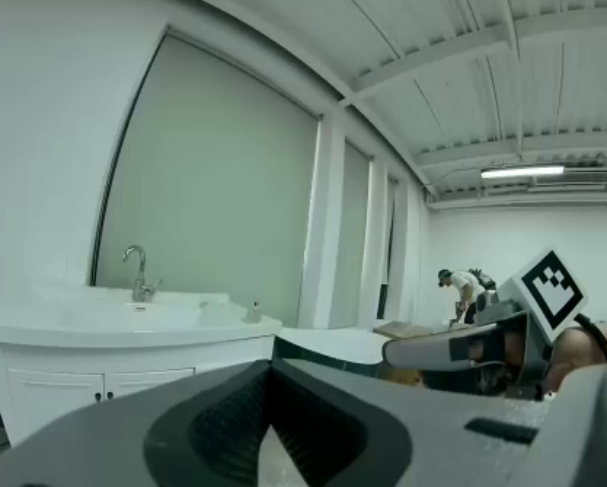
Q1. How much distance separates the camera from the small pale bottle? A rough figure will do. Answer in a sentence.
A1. I'd estimate 3 ft.

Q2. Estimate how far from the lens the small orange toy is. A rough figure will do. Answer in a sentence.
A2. I can't answer that: there isn't a small orange toy in the photo.

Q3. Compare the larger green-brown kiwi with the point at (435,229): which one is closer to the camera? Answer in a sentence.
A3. I can't answer that: there isn't a larger green-brown kiwi in the photo.

